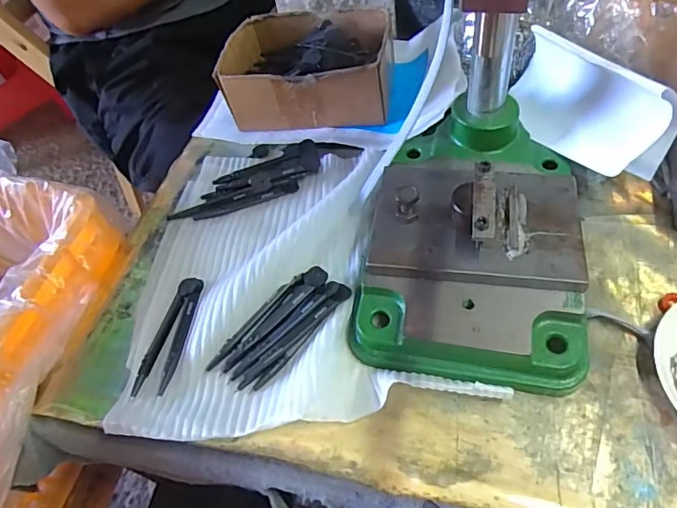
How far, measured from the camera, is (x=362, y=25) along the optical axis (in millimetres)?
525

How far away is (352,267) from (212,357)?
0.410 feet

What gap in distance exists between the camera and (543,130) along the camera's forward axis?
0.439 meters

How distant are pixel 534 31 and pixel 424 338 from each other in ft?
0.987

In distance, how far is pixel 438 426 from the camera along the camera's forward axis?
0.337 meters

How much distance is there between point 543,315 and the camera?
1.105 ft

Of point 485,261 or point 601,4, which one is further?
point 601,4

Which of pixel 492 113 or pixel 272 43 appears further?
pixel 272 43

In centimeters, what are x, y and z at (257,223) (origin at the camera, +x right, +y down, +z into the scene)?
(-7.1, -2.8, 45.5)

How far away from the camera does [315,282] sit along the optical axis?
0.399 meters

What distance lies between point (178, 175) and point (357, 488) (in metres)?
0.329

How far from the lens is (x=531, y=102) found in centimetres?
46.1

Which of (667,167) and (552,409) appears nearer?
(552,409)

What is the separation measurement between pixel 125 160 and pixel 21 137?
71.7 cm

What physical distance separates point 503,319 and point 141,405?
25.1 cm

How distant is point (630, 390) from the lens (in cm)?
33.5

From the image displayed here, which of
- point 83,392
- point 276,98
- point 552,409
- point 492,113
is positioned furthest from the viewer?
point 276,98

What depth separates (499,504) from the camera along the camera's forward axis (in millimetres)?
303

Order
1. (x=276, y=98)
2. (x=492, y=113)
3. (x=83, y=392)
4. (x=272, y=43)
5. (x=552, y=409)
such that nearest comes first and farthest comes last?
(x=552, y=409), (x=83, y=392), (x=492, y=113), (x=276, y=98), (x=272, y=43)

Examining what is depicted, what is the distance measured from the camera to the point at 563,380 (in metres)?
0.334

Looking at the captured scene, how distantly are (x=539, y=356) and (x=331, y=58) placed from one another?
0.337 m

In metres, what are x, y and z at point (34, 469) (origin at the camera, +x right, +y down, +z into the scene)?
(-0.213, 0.151, 0.384)

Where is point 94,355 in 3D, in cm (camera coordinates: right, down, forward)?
(-18.2, 7.5, 39.9)
